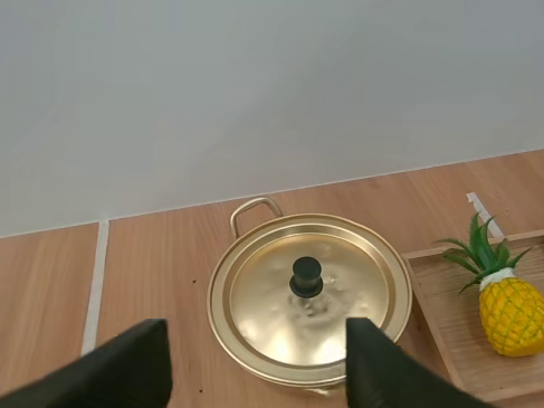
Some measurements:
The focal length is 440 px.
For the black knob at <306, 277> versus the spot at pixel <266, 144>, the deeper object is the spot at pixel <266, 144>.
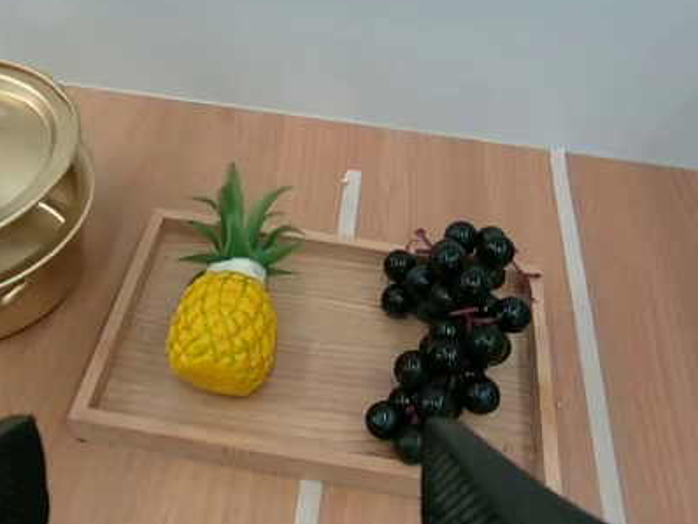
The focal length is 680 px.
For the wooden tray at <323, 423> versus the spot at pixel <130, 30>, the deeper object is the spot at pixel <130, 30>.
